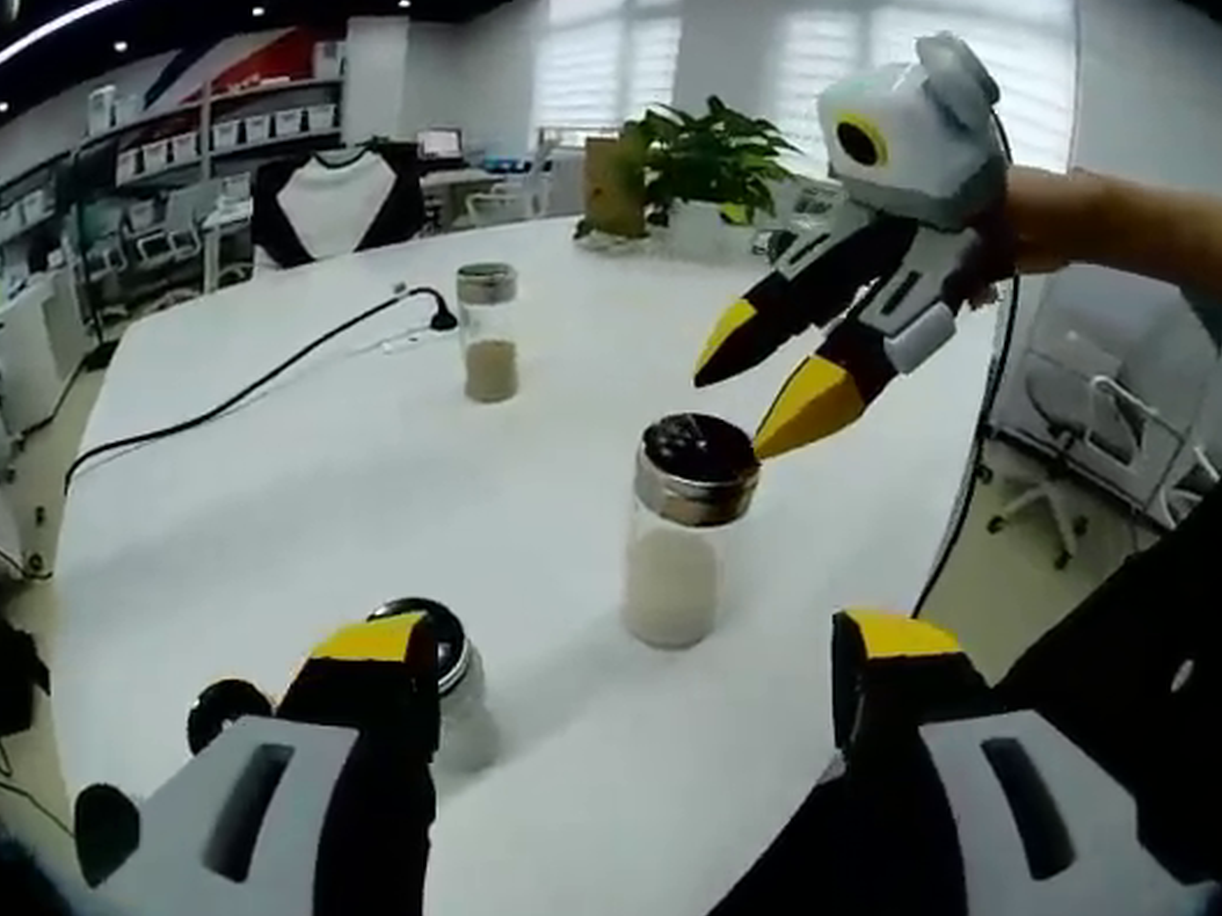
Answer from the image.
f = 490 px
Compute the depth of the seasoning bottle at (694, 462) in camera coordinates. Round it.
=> 19 cm
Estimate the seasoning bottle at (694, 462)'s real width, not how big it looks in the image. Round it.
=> 4 cm
